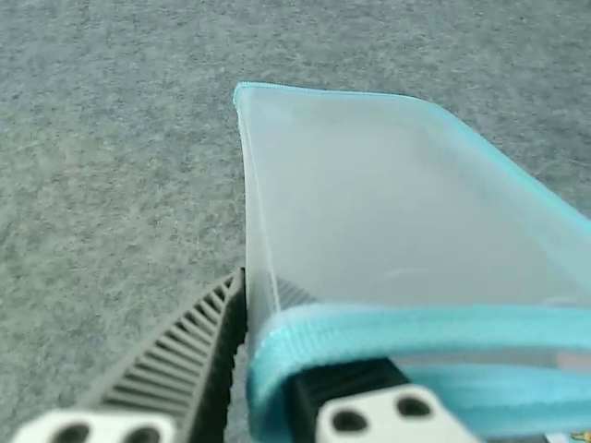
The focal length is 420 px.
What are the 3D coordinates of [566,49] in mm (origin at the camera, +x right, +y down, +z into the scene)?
(194, -124, 298)

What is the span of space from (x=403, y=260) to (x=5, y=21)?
1.139 ft

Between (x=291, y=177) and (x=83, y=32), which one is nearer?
(x=291, y=177)

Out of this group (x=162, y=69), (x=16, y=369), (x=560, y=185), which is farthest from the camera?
(x=162, y=69)

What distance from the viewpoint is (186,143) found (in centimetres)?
25.3

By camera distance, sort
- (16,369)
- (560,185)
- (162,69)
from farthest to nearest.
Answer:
(162,69) > (560,185) > (16,369)

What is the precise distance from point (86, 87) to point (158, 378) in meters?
0.254

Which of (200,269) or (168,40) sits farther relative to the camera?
(168,40)

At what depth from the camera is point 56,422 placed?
70mm

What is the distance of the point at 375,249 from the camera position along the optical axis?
188 millimetres

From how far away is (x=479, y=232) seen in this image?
0.193 meters

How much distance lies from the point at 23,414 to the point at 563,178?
0.967 feet

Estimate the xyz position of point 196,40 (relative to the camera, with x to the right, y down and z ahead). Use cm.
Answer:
(-7.2, -13.3, 30.5)

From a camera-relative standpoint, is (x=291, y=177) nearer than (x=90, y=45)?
Yes

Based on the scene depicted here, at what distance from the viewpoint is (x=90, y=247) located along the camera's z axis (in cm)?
21.6

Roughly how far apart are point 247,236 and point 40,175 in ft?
0.430

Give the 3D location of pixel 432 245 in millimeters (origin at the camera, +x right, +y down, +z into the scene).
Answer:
(63, 11, 190)

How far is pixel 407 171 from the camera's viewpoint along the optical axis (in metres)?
0.212

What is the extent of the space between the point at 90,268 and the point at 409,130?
0.598 feet

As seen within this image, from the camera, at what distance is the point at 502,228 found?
194mm

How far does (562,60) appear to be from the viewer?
292 mm

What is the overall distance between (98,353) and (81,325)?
0.056 feet

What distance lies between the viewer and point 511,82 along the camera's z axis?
28.1 cm
